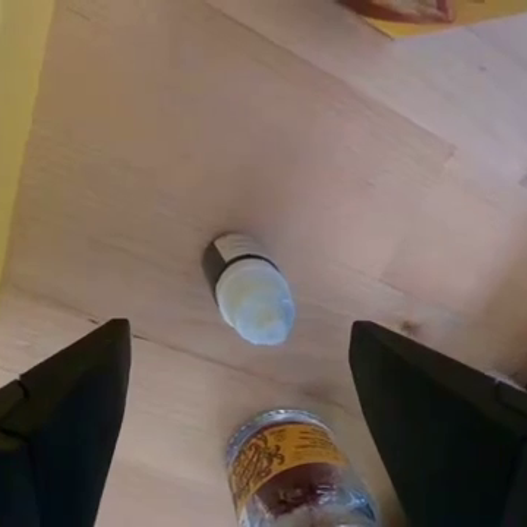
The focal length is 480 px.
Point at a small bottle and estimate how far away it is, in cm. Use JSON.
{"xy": [248, 280], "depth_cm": 11.1}
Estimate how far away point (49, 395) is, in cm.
6.9
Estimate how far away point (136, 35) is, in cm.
12.5
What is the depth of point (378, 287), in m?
0.158
